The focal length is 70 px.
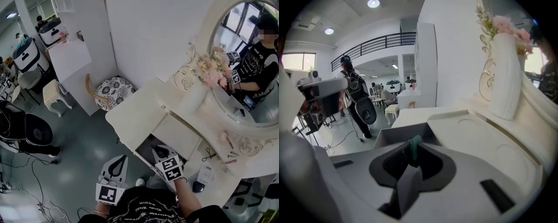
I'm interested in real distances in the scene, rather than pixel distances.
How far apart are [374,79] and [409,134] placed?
4871mm

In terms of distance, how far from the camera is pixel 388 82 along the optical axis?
7.296ft

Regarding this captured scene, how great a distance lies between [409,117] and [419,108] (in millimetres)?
122

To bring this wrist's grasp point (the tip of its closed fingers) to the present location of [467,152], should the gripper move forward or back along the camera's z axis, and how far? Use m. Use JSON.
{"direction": "back", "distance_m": 0.036}

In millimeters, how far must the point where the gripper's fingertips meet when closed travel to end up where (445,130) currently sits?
70

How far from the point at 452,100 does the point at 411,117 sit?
0.419 meters

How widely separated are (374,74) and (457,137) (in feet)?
16.124

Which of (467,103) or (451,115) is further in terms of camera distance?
(467,103)

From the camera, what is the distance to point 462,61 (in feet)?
1.035

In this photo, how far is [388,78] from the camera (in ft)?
12.323

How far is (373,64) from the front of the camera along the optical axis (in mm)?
2882

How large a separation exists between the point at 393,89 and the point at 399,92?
0.297 m

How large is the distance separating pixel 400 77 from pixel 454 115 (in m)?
3.158

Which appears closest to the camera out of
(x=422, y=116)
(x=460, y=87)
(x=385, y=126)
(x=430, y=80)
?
(x=422, y=116)

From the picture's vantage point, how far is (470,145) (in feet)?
0.254

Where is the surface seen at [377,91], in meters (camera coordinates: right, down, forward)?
(-1.895, -1.013, 2.978)

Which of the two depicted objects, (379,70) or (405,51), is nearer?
(405,51)

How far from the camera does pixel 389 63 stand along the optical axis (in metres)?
3.069

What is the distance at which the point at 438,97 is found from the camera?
891 millimetres

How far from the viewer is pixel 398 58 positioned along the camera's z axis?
243.6cm

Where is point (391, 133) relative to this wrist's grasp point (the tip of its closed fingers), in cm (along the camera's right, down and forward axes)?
(-5.2, 0.3, 4.8)

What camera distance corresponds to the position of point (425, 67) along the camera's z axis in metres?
0.789

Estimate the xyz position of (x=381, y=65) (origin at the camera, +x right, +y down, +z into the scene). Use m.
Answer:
(-1.991, -2.706, 3.175)

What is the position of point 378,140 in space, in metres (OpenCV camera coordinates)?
(-0.079, 0.064, 0.124)

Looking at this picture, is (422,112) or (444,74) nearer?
(422,112)

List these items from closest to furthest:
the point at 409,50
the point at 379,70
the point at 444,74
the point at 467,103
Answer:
the point at 467,103
the point at 444,74
the point at 409,50
the point at 379,70

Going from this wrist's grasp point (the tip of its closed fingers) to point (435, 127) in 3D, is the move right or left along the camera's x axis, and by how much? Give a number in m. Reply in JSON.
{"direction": "right", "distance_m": 0.049}
